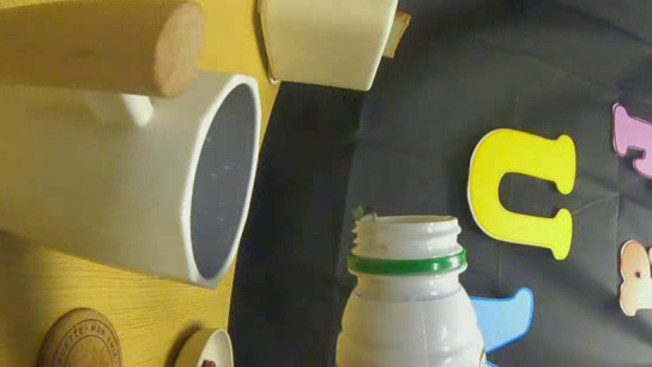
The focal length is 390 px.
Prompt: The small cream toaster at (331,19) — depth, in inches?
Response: 14.9 in.

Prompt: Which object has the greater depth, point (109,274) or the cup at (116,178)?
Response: Point (109,274).

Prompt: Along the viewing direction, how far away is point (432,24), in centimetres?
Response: 76.1 cm.

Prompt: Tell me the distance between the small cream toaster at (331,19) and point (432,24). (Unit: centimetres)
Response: 48.0 cm.

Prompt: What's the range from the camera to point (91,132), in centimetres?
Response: 8.1 cm.

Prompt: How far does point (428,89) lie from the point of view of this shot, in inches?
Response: 29.5 in.

